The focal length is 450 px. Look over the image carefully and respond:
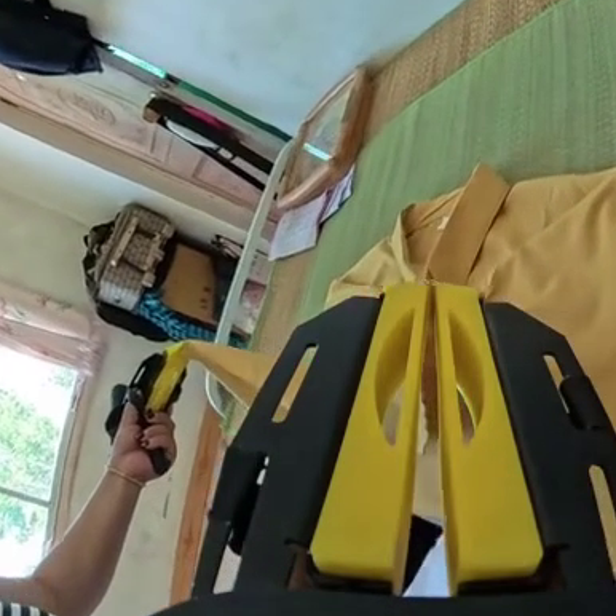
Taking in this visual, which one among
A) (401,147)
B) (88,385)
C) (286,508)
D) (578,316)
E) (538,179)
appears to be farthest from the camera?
(88,385)

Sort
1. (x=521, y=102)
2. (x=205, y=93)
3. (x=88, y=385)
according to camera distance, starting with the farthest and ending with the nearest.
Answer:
1. (x=88, y=385)
2. (x=205, y=93)
3. (x=521, y=102)

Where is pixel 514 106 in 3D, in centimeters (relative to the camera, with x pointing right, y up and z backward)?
(26.9, 27.9, -52.6)

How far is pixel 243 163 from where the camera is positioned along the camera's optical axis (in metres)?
1.480

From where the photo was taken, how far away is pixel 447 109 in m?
0.686

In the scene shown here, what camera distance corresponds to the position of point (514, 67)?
551 millimetres

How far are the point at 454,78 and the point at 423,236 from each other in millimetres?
322

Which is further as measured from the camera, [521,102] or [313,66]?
[313,66]

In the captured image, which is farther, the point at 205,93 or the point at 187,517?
the point at 187,517

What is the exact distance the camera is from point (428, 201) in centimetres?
63.8

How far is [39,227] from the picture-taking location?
2837 millimetres

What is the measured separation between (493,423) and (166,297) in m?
2.594

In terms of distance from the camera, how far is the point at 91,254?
8.455ft

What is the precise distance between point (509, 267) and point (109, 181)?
2278 mm

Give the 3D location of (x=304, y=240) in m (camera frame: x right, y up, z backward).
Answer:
(-0.013, 0.162, -1.079)

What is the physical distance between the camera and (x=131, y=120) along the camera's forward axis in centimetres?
168.1

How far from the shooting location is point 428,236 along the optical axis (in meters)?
0.617

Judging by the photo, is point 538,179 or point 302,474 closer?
point 302,474

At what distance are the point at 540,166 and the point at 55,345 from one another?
3.048 metres

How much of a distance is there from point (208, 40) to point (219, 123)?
1.052 feet

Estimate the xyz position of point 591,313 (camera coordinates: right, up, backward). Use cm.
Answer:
(23.9, -0.6, -32.9)

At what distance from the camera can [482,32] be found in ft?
2.195

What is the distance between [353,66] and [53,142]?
1680mm
